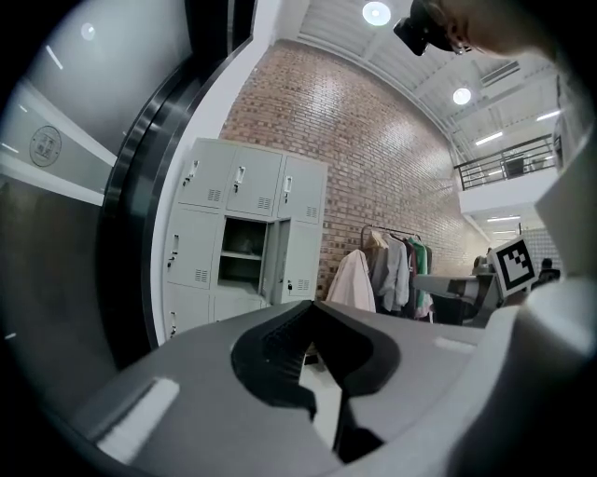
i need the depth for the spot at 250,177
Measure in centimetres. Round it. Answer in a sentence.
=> The camera is 72 centimetres from the spot at 250,177.
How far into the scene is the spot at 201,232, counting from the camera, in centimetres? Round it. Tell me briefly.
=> 62 centimetres, roughly.
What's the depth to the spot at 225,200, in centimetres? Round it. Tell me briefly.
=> Roughly 67 centimetres from the viewpoint.
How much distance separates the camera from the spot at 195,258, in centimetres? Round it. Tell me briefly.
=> Somewhere near 61 centimetres.
